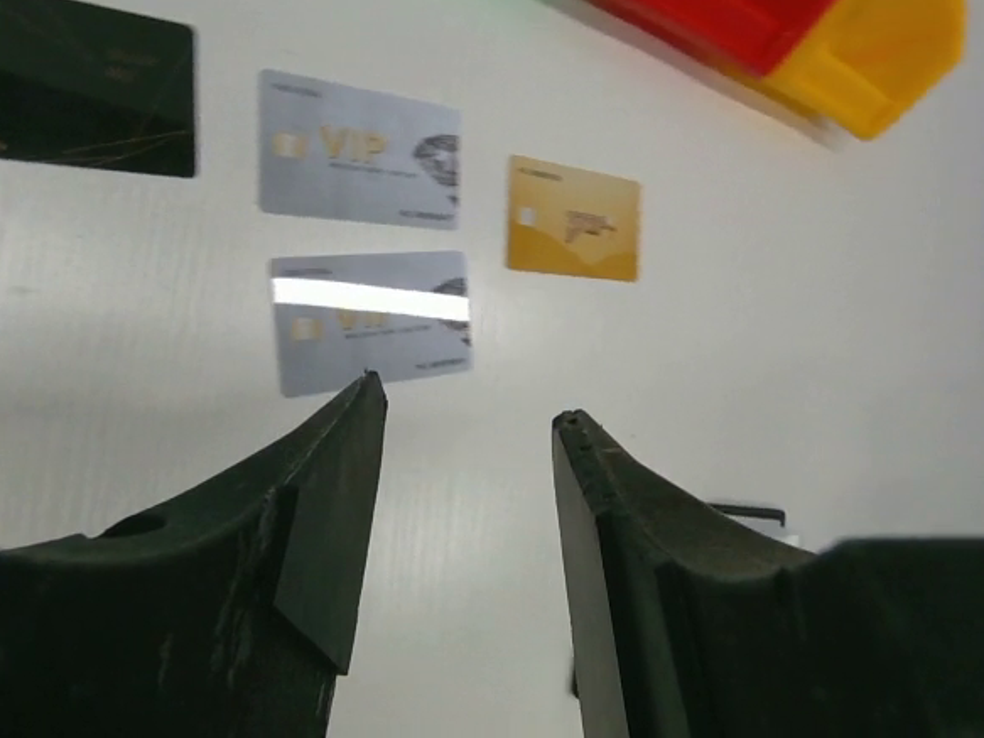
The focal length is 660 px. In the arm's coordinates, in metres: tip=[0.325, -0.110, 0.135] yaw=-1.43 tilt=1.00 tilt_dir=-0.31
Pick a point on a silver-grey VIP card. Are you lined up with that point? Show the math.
Silver-grey VIP card: pixel (346, 154)
Spot straight below the gripper: (297, 384)
Offset right in the image ≈ 0.020 m
Offset up in the image ≈ 0.091 m
Image right, in the arm's axes = (cos(yaw), sin(yaw)) = (cos(-1.43), sin(-1.43)) = (0.140, -0.990)
Image up, in the arm's axes = (-sin(yaw), cos(yaw)) = (0.990, 0.140)
Move = offset right * image right + offset up * image up = 0.020 * (0.140, -0.990) + 0.091 * (0.990, 0.140) = (0.093, -0.007) m
New position = tip + move = (0.325, -0.110) + (0.093, -0.007) = (0.418, -0.117) m
Distance to move = sqrt(0.093^2 + (-0.007)^2) = 0.093 m
Lined up (within 0.02 m)? 0.093 >= 0.02, so no
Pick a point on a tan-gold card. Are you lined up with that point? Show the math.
Tan-gold card: pixel (574, 218)
Spot straight below the gripper: (297, 384)
Offset right in the image ≈ 0.138 m
Offset up in the image ≈ 0.076 m
Image right, in the arm's axes = (cos(yaw), sin(yaw)) = (cos(-1.43), sin(-1.43)) = (0.140, -0.990)
Image up, in the arm's axes = (-sin(yaw), cos(yaw)) = (0.990, 0.140)
Move = offset right * image right + offset up * image up = 0.138 * (0.140, -0.990) + 0.076 * (0.990, 0.140) = (0.095, -0.126) m
New position = tip + move = (0.325, -0.110) + (0.095, -0.126) = (0.420, -0.236) m
Distance to move = sqrt(0.095^2 + (-0.126)^2) = 0.158 m
Lined up (within 0.02 m)? 0.158 >= 0.02, so no
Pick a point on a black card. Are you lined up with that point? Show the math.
Black card: pixel (73, 83)
Spot straight below the gripper: (297, 384)
Offset right in the image ≈ -0.073 m
Offset up in the image ≈ 0.101 m
Image right, in the arm's axes = (cos(yaw), sin(yaw)) = (cos(-1.43), sin(-1.43)) = (0.140, -0.990)
Image up, in the arm's axes = (-sin(yaw), cos(yaw)) = (0.990, 0.140)
Move = offset right * image right + offset up * image up = -0.073 * (0.140, -0.990) + 0.101 * (0.990, 0.140) = (0.090, 0.086) m
New position = tip + move = (0.325, -0.110) + (0.090, 0.086) = (0.415, -0.024) m
Distance to move = sqrt(0.090^2 + 0.086^2) = 0.124 m
Lined up (within 0.02 m)? 0.124 >= 0.02, so no
